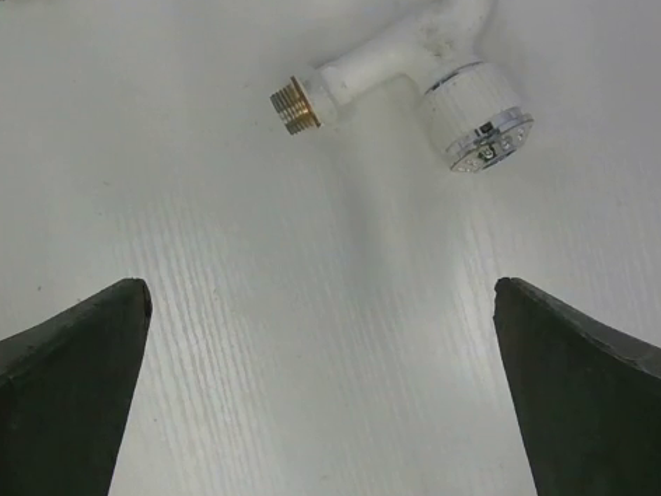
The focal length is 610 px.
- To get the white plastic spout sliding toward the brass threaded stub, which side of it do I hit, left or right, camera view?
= right
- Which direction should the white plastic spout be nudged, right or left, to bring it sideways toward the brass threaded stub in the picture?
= left
